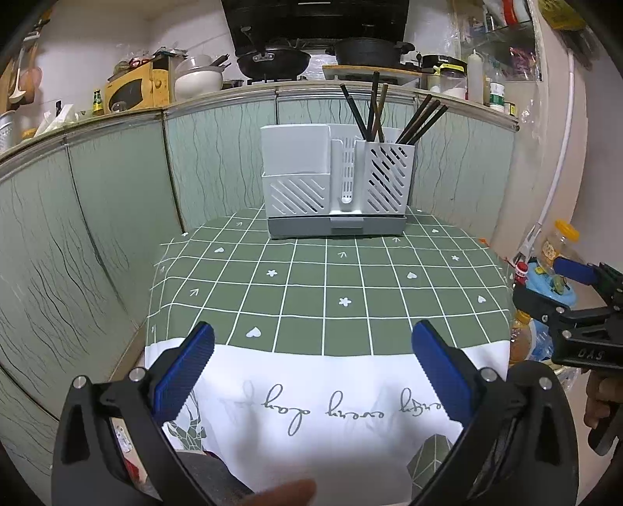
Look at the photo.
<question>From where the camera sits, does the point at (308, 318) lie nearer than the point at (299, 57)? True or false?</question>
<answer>true</answer>
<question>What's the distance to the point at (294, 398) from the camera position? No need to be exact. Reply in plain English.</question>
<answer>Looks like 0.18 metres.</answer>
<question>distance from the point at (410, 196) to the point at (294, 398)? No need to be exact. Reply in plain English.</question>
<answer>Somewhere around 0.76 metres.</answer>
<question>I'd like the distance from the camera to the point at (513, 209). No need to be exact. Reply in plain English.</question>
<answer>I'd say 0.67 metres.</answer>
